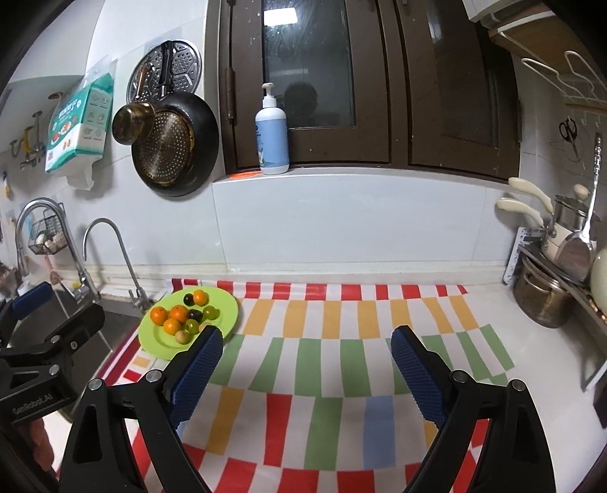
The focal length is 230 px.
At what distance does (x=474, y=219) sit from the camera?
0.42 metres

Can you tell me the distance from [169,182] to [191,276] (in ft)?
0.76

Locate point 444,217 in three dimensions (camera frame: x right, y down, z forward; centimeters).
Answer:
(29.1, -9.1, 42.7)

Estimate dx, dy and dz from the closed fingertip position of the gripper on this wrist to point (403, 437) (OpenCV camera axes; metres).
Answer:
(0.118, 0.182, 0.082)

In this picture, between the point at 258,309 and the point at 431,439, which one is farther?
the point at 258,309

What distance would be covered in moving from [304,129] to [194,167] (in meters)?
0.23

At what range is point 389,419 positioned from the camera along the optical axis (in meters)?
0.24

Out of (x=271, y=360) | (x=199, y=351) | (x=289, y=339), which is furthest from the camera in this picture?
(x=289, y=339)

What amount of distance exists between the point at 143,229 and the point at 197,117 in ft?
1.05

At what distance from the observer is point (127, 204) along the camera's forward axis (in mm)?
455

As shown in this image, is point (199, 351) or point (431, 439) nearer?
point (199, 351)

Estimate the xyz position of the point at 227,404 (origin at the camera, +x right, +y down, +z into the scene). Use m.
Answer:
(-0.110, 0.199, 0.269)

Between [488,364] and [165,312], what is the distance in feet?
1.99

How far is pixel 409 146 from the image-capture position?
1.407 ft

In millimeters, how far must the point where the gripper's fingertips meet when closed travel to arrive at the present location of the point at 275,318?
319

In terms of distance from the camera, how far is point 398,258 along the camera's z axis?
48.0cm

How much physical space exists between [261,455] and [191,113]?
53.4cm

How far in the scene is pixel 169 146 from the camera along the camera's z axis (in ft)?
1.15

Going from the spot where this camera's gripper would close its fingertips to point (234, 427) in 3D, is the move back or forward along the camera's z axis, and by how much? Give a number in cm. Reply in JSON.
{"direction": "forward", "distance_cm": 10.7}

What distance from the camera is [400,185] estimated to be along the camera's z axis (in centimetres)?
40.7

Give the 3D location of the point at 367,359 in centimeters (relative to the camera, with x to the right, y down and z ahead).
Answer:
(9.5, 15.4, 33.6)

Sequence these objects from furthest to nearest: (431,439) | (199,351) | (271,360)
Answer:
1. (271,360)
2. (431,439)
3. (199,351)

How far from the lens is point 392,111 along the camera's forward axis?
39.4cm

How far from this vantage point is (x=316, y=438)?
0.738 ft

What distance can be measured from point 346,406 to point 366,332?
151mm

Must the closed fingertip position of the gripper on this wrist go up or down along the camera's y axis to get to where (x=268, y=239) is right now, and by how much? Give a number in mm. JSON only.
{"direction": "up", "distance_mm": 81}
